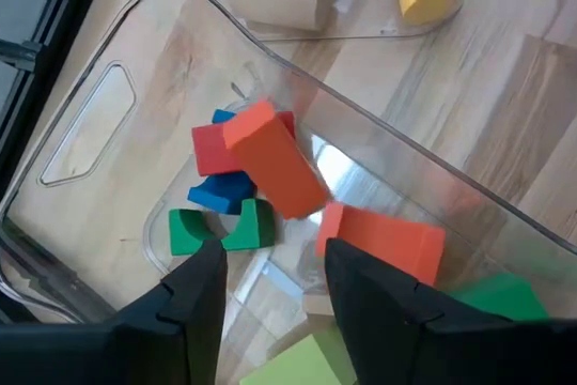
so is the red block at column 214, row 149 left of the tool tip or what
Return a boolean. True
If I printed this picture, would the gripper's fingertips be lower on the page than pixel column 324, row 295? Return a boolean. False.
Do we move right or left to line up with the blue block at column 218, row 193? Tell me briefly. It's left for the blue block at column 218, row 193.
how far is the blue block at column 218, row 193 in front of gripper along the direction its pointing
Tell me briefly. 11 centimetres from the fingertips.
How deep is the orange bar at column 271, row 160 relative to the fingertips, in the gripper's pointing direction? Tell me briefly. About 10 centimetres.
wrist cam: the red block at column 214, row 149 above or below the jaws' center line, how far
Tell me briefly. You need 1 centimetre up.
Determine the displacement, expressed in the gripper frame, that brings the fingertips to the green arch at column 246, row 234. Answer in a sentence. It's 1 centimetre to the left, 4 centimetres down and 9 centimetres forward.
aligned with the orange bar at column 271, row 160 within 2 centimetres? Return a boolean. True
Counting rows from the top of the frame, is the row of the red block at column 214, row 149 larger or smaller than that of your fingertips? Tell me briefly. The row number is smaller for the red block at column 214, row 149.
